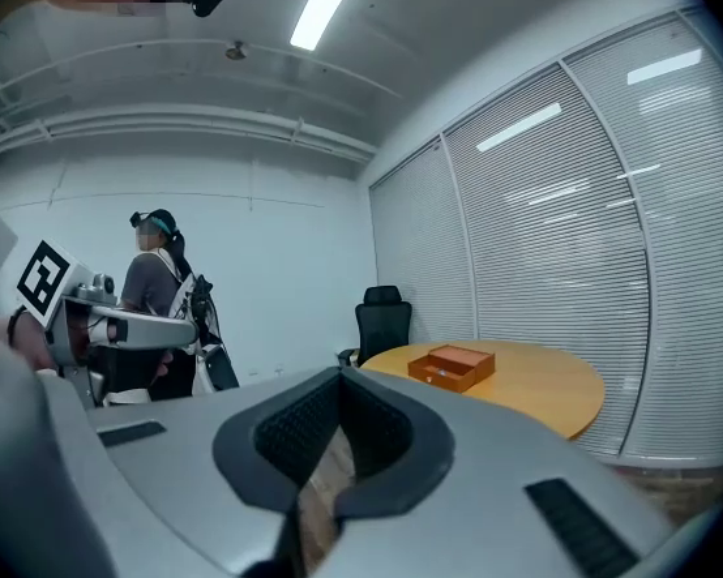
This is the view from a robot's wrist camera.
Range to pixel <239, 163>, in m?
=> 1.75m.
What depth does the camera see pixel <266, 324> at, in m?
=> 1.89m.
Now determine: pixel <513, 231> or pixel <223, 176>, which is farther from the camera?
=> Pixel <223, 176>.
Pick the farther one: pixel <427, 320> or pixel <440, 350>.
=> Pixel <427, 320>.
